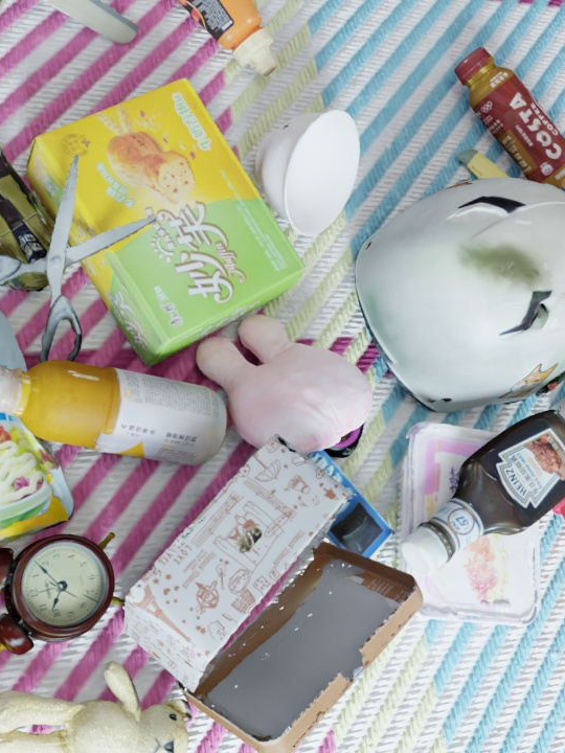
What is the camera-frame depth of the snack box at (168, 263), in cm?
84.2
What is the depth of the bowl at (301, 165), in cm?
90.3
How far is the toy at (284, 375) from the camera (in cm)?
82.9
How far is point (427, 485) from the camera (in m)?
0.843
